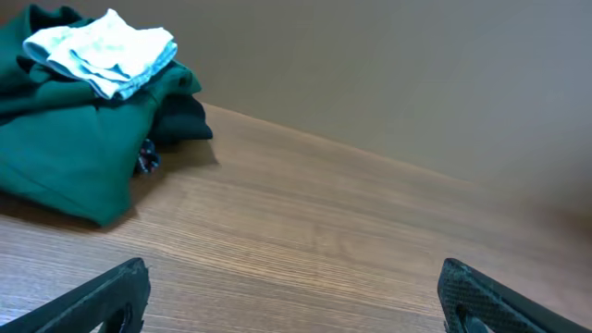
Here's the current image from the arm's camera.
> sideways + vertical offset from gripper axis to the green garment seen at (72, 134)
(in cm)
left: 21.4, down: 2.5
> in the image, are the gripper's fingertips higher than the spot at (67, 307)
yes
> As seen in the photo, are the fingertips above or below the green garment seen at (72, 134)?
below
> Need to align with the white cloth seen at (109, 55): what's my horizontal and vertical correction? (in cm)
left: 20.3, up: 4.0
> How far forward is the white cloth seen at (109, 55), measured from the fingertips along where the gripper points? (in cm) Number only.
27.2
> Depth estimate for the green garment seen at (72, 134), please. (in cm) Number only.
28.4
